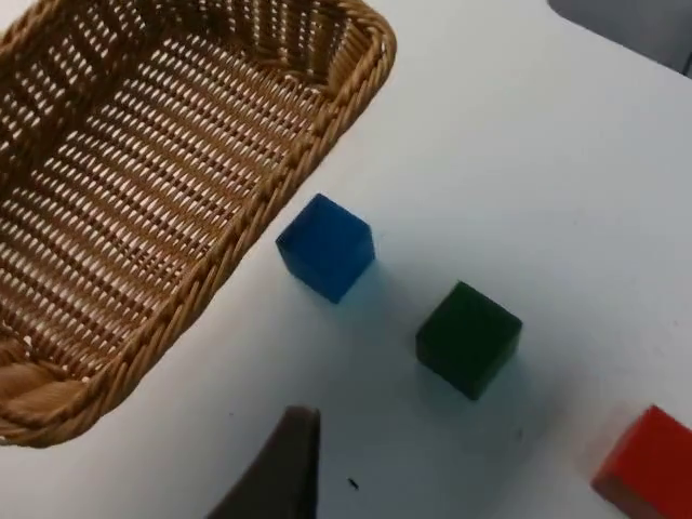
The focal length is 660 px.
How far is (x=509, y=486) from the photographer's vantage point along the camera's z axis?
16.67 inches

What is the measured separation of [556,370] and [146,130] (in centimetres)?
31.8

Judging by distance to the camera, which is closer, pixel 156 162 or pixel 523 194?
pixel 156 162

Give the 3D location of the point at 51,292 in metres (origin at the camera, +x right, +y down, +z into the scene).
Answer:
(-0.169, 0.008, 0.383)

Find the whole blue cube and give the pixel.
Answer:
(327,247)

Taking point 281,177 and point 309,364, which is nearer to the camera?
point 281,177

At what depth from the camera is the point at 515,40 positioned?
1.949ft

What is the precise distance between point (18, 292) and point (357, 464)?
235mm

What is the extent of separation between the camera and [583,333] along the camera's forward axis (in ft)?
1.521

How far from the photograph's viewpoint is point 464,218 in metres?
0.516

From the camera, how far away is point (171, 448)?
45.9cm

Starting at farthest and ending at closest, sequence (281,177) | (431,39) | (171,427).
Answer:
(431,39)
(171,427)
(281,177)

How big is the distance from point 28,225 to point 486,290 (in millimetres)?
310

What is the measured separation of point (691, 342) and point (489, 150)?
210 mm

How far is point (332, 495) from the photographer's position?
17.02 inches

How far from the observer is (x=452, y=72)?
0.586m

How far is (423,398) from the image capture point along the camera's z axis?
1.493ft

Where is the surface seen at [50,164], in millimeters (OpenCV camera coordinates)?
(-187, -72, 423)
